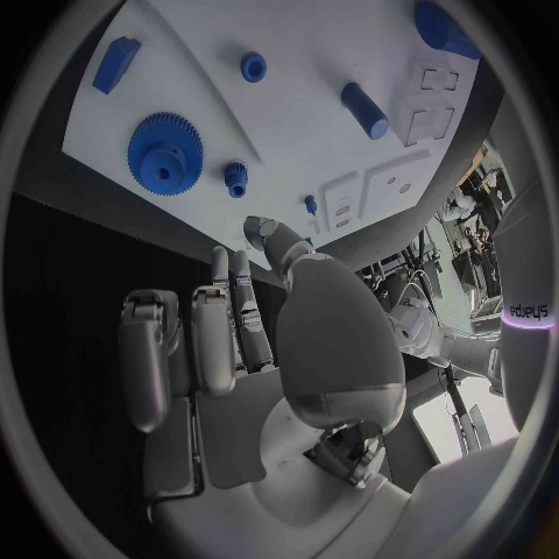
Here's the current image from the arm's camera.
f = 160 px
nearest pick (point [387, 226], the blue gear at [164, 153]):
The blue gear at [164, 153].
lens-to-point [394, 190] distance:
7.5 inches.
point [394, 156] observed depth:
5.5 inches.
